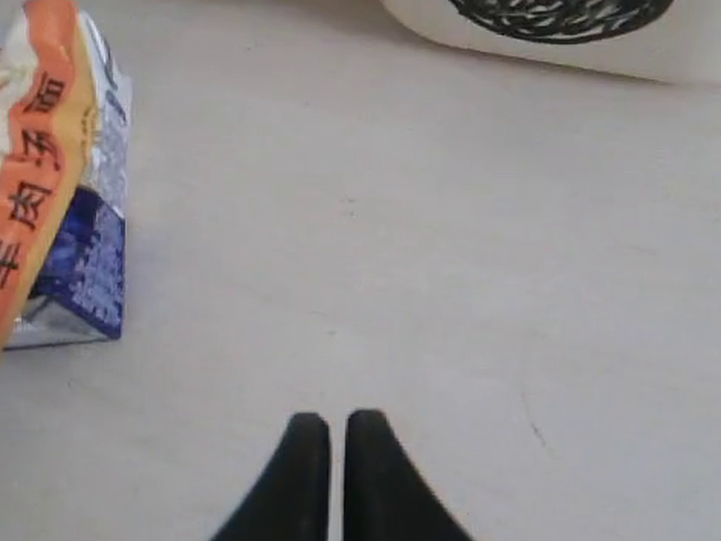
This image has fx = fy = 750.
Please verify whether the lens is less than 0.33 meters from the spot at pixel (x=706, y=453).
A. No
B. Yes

B

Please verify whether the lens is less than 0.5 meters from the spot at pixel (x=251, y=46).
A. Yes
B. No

A

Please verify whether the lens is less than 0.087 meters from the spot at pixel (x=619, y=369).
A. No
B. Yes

A

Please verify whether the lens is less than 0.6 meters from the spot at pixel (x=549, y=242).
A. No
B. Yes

B

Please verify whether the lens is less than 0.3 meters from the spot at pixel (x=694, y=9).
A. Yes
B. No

A

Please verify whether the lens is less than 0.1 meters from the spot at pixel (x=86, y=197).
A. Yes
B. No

B

